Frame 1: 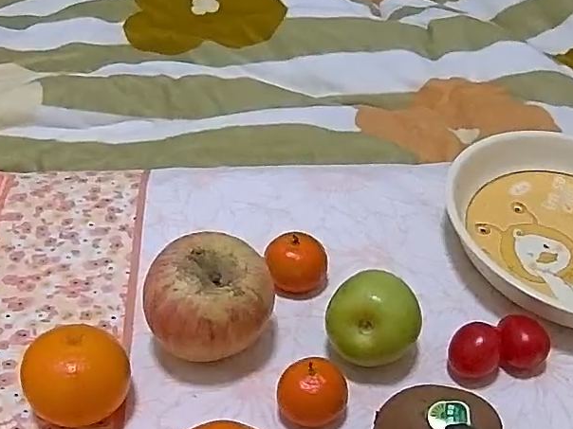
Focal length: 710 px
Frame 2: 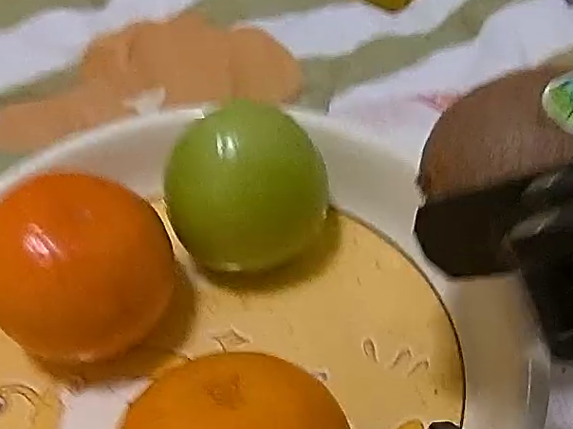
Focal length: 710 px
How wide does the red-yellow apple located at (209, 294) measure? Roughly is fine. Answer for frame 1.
0.07 m
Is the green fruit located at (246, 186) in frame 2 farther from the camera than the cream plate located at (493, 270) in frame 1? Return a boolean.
False
